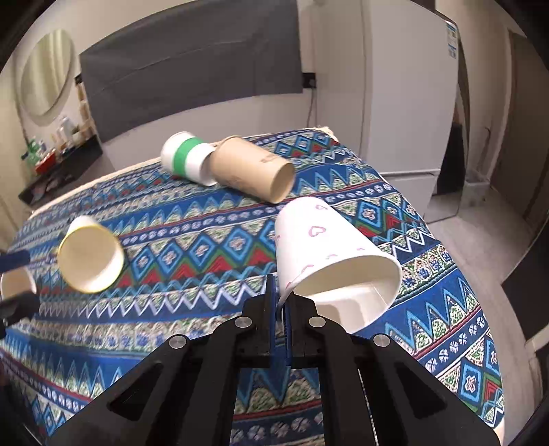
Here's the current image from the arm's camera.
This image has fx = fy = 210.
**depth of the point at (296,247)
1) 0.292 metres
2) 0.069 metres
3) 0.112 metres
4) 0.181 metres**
3

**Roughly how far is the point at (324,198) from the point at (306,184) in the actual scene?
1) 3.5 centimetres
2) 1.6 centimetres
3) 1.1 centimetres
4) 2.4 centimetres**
1

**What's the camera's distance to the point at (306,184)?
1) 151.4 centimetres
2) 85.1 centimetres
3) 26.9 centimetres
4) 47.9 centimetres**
3

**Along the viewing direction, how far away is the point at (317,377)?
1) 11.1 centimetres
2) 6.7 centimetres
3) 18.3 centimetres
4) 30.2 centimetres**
1

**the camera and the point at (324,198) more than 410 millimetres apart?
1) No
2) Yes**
1

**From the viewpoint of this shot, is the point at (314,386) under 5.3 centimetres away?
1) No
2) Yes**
1

